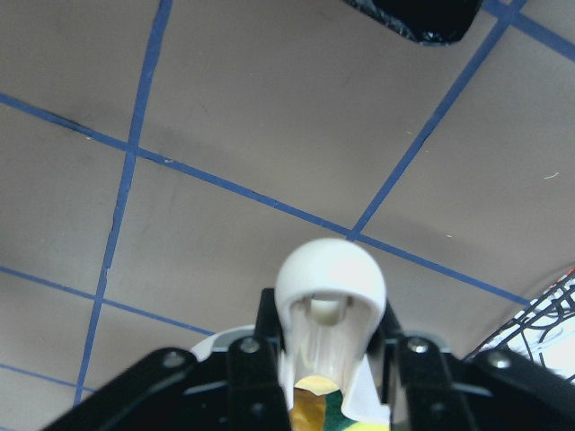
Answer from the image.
The camera is separated from pixel (427, 172) by thirty-eight centimetres.
The distance from pixel (200, 386) to pixel (504, 379) is seven centimetres.
From the lens, pixel (200, 386) is about ten centimetres away.
By my estimate, pixel (537, 28) is thirty-one centimetres from the camera.
The difference in camera distance, pixel (252, 24) minus pixel (504, 379), is twenty-two centimetres.
The camera is separated from pixel (367, 247) by forty-three centimetres.
Seen from the camera, pixel (371, 244) lies at a depth of forty-three centimetres.
